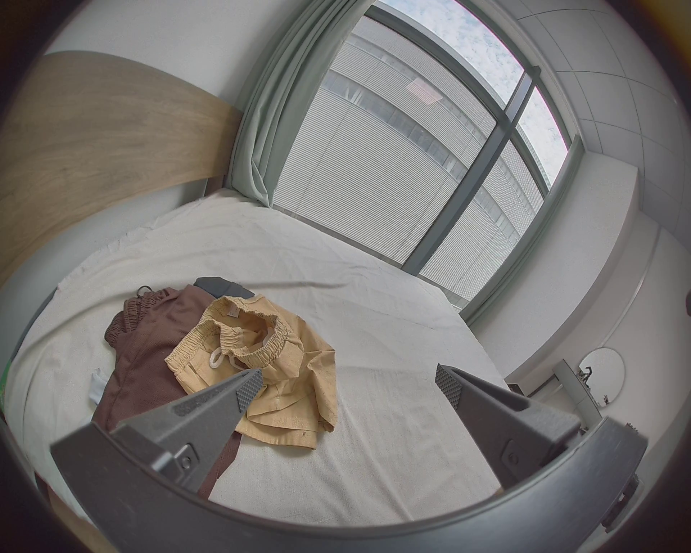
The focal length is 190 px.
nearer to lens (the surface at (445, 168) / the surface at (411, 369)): The surface at (411, 369).
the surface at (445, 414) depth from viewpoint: 46.1 cm.
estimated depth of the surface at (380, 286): 99.1 cm.
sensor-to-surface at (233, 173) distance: 90.8 cm.
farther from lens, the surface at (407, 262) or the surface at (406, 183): The surface at (407, 262).
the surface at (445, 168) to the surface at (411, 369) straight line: 146.0 cm.
